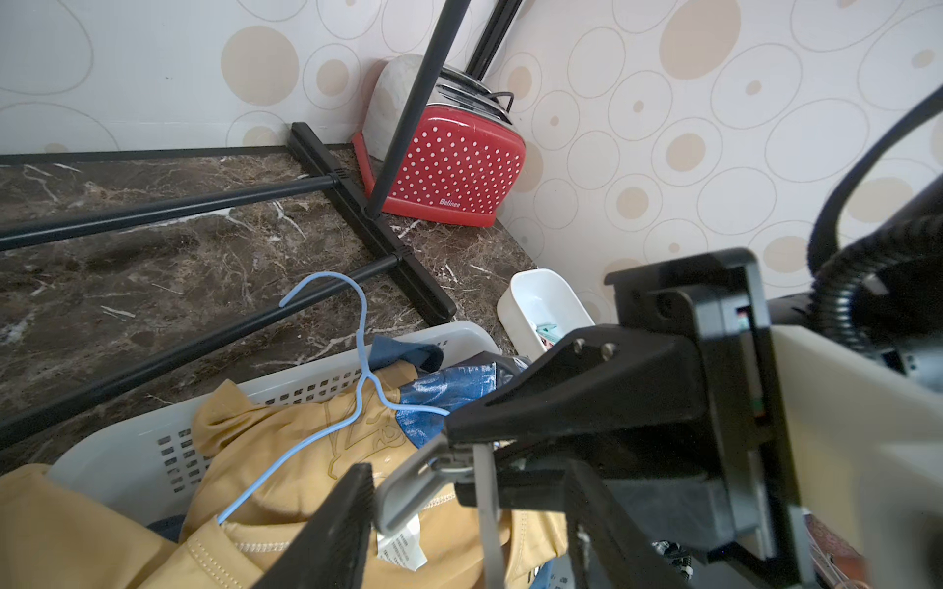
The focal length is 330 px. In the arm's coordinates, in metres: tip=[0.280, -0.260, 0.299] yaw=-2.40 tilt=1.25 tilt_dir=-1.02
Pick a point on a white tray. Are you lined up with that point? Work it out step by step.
White tray: pixel (135, 465)
Going straight down, the gripper lands at: (439, 495)
Error right in the picture ~ -0.124 m
Error up in the picture ~ 0.039 m
Picture right, in the arm's axes = (cos(yaw), sin(yaw)) = (cos(-2.40), sin(-2.40)) = (-0.737, -0.675)
Picture up, in the arm's axes = (-sin(yaw), cos(yaw)) = (0.675, -0.737)
Move = error right * picture right + error up * picture up = -0.124 * (-0.737, -0.675) + 0.039 * (0.675, -0.737) = (0.118, 0.055) m
New position = tip + move = (0.280, -0.260) + (0.118, 0.055) = (0.398, -0.205) m
Distance to move = sqrt(0.118**2 + 0.055**2) = 0.130 m
Lined up (within 0.02 m)? 0.130 >= 0.02, so no
